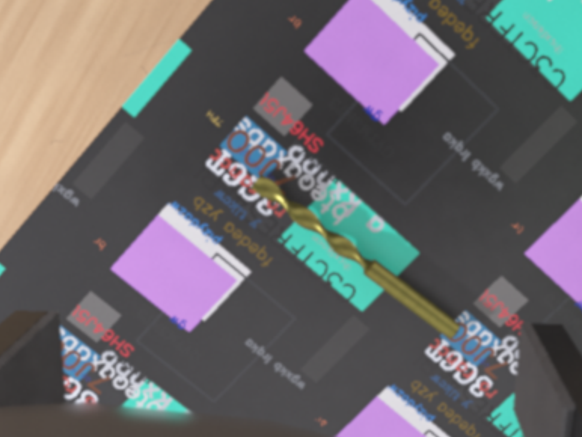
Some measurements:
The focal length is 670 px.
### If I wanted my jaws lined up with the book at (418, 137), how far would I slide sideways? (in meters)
right 0.023 meters

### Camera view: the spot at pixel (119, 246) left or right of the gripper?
left

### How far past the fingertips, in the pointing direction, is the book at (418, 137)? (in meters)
0.045 meters

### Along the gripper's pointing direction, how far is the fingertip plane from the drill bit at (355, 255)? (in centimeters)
4.2 centimeters

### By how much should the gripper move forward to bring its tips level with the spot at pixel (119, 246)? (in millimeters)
46 millimeters

